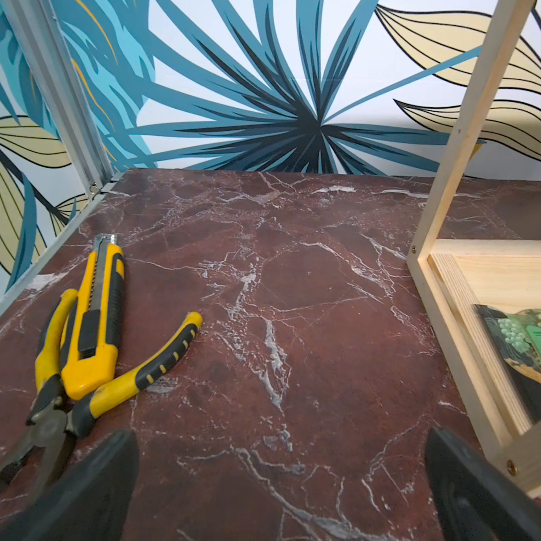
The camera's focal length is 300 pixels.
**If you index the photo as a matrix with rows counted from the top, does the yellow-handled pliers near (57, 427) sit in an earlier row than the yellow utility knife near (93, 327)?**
no

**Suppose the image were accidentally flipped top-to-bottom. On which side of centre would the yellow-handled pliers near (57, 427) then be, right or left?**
left

